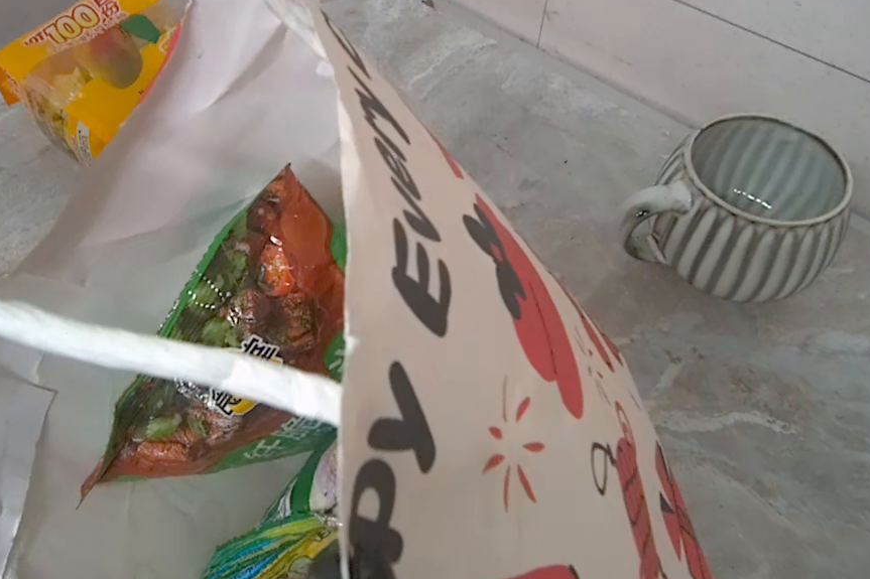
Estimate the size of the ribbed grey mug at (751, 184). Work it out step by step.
Physical span ≈ 11.0 cm
Edges: (699, 288), (784, 122)
Span in the image = √((784 - 699)² + (288 - 122)²) = 186 px
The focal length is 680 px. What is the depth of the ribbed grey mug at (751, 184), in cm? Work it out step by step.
Distance from the camera = focal length × physical span / span in the image = 680 × 11.0 / 186 = 40.2 cm
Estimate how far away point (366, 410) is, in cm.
9.0
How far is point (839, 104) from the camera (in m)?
0.453
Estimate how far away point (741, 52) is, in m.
0.482
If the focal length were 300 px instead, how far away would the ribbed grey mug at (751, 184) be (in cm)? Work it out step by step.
Distance from the camera = focal length × physical span / span in the image = 300 × 11.0 / 186 = 17.7 cm
